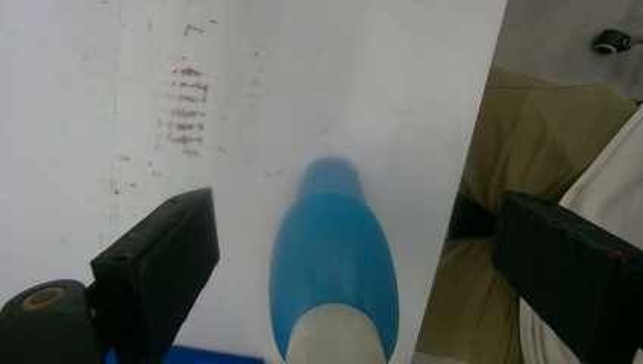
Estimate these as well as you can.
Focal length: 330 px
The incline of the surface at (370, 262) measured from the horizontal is 46°.
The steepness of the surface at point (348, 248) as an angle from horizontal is 39°.
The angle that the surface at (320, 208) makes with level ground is 59°.
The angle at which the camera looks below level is 79°.
